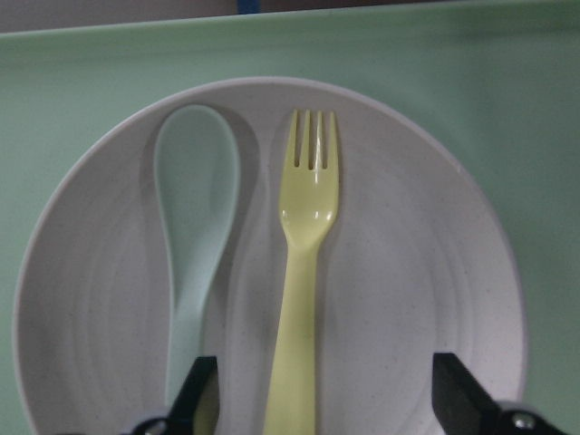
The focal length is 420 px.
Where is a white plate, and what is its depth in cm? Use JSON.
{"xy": [418, 275], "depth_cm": 18.1}
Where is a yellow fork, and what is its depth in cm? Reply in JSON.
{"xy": [309, 189], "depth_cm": 17.8}
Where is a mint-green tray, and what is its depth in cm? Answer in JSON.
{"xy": [484, 74], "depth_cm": 18.7}
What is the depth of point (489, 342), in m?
0.17
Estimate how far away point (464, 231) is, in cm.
16.8
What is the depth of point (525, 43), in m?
0.19
